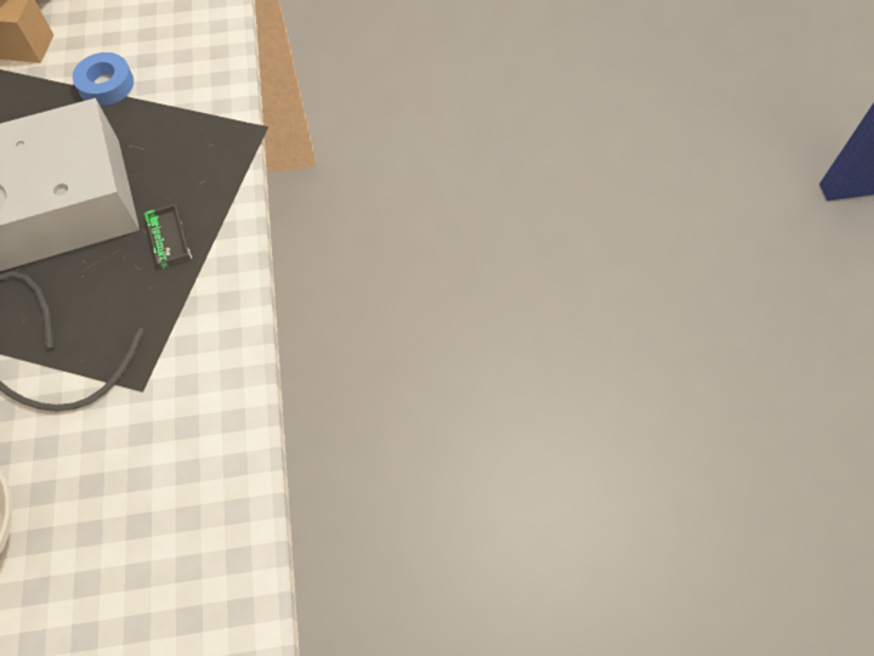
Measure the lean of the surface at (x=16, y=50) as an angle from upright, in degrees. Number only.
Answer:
0
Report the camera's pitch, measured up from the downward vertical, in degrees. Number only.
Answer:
27
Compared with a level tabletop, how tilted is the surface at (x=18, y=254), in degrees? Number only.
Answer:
90
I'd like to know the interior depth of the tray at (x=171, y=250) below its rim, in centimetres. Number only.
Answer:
0.8
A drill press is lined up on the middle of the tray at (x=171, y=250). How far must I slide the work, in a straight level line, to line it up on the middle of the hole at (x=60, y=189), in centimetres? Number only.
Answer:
8.9
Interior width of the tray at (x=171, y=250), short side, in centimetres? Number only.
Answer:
2.9
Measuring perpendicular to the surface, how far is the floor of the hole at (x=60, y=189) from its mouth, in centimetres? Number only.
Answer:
0.6
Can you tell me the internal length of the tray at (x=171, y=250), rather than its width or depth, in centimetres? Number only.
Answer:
6.2
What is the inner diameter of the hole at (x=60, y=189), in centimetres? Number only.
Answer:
1.5
